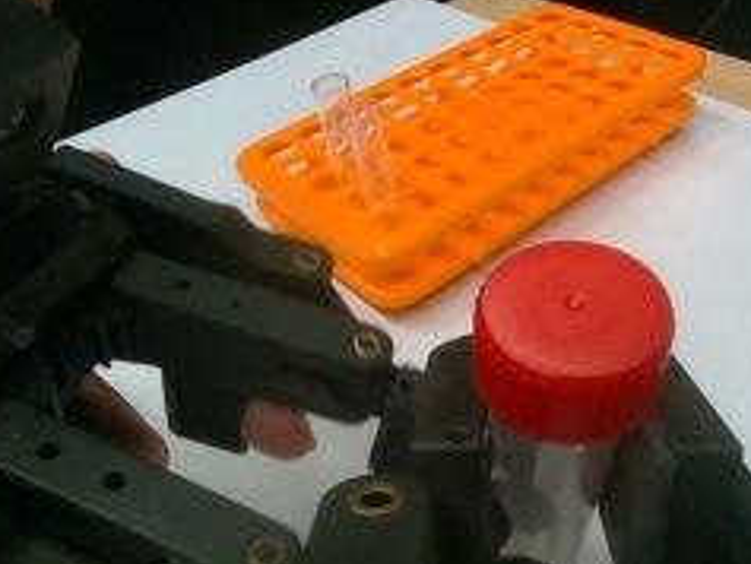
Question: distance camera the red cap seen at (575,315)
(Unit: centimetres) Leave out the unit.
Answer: 7.3

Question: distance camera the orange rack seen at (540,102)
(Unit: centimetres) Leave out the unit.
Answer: 36.0

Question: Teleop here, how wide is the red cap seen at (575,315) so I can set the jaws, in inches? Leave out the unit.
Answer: 0.8

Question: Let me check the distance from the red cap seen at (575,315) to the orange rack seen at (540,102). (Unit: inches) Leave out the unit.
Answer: 12.4

